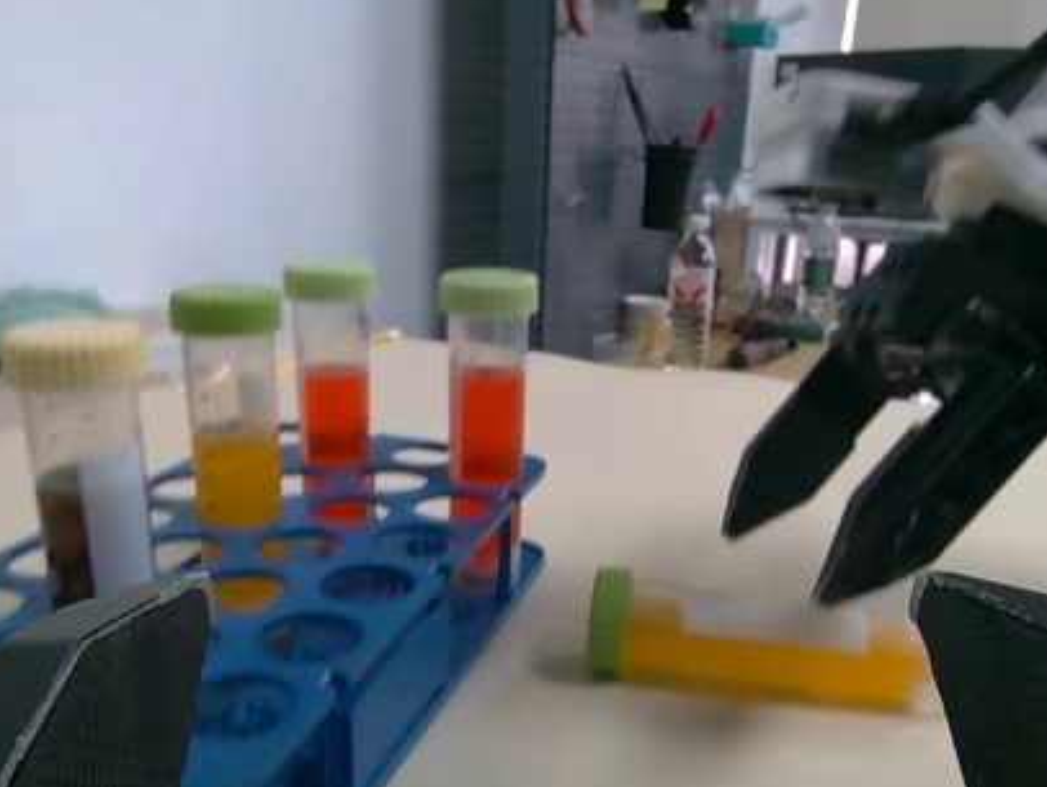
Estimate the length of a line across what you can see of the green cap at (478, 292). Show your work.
Physical size ≈ 3.4 cm
Endpoints: (439, 292), (537, 292)
Apparent size = 537 - 439 = 98 px
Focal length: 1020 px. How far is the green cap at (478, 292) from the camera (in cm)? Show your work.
Depth = focal length × physical size / apparent size = 1020 × 3.4 / 98 = 35.4 cm
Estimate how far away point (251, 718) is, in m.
0.234
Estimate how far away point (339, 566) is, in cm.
30.2
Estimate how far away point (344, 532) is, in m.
0.328
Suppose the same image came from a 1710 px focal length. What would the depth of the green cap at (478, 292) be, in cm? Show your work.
Depth = focal length × physical size / apparent size = 1710 × 3.4 / 98 = 59.3 cm
